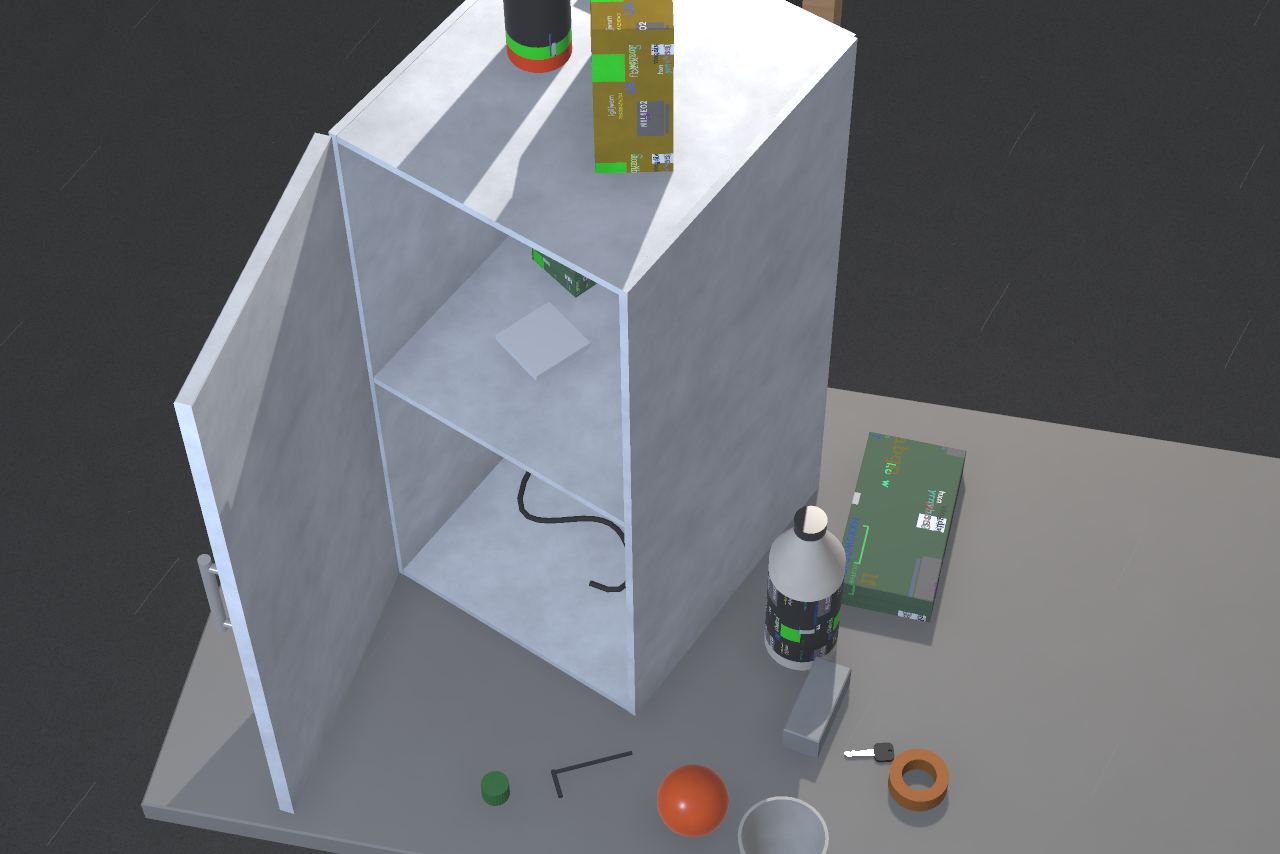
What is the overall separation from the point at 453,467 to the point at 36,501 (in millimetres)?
1213

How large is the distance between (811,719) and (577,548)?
30.2 cm

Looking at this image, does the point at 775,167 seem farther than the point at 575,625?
No

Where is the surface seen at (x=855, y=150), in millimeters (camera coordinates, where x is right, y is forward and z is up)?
(327, 3838, 420)

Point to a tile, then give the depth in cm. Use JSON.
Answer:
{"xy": [543, 341], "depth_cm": 222.2}

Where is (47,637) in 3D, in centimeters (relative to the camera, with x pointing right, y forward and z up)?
(-78.2, 333.8, -27.8)

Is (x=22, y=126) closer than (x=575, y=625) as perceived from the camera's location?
No

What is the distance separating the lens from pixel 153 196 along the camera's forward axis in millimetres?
3795

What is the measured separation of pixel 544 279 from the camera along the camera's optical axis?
7.457 ft

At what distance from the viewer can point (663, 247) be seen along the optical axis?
74.40 inches

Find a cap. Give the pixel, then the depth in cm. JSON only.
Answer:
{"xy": [495, 788], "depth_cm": 230.3}

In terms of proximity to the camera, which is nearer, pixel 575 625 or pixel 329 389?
pixel 329 389

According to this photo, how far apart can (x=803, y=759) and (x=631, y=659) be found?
19.3 cm

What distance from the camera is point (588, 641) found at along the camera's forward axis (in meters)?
2.408

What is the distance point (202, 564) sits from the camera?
2.038 meters

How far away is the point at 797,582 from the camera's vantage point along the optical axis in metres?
2.281

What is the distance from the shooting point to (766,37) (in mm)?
2019

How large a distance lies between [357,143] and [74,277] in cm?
185.1

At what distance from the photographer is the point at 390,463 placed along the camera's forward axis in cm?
232.0
